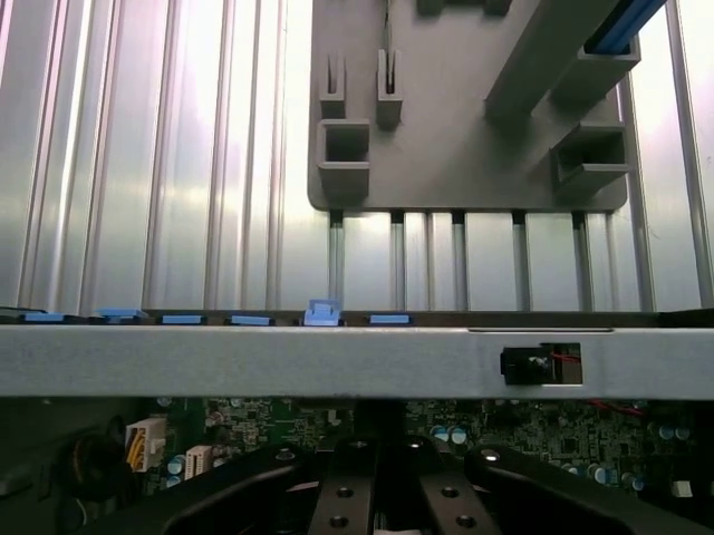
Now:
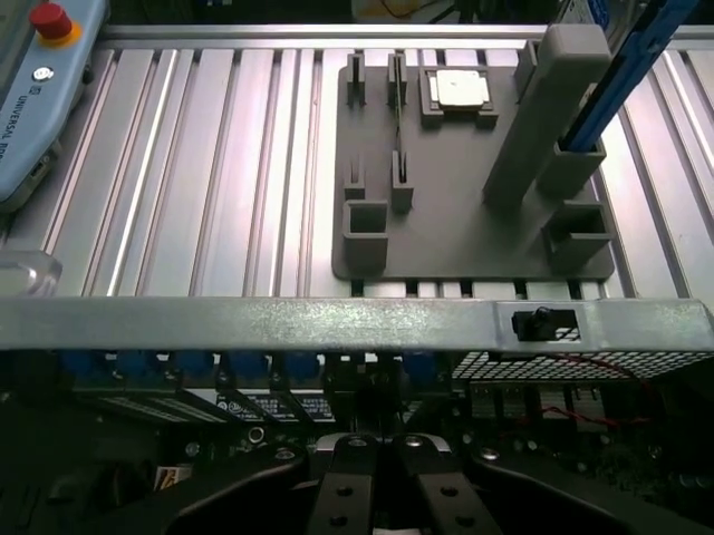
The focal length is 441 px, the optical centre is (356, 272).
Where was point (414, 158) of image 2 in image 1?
[406, 57]
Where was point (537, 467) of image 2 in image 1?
on the gripper
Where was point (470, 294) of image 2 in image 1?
[462, 225]
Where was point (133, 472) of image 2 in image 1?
[98, 439]
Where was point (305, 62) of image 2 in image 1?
out of view
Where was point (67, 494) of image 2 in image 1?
[19, 485]
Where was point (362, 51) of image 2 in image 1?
out of view
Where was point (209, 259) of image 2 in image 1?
[168, 185]
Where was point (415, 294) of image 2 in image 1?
[401, 224]
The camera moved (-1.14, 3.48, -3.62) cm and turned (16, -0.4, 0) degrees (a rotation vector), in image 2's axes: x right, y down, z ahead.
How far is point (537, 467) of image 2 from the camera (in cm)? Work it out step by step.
Same point in image 1: it moves with the camera, so can't triangulate
Estimated depth ≈ 9.5 cm
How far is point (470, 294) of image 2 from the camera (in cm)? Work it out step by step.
Same point in image 1: (462, 225)
Lens distortion: small
Corrected for the turn = (462, 225) rotated by (-16, 0.4, 0) degrees = (466, 349)
Parallax in y = 349 − 294 = 55 px
Pixels from centre = 349 − 272 = 77 px
Depth = (focal length × move down − pixels from centre × move ahead) / parallax = (441 × 3.48 − 77 × (-3.62)) / 55 = (1534.68 − (-278.74)) / 55 = 1813.42 / 55 = 33.0 cm
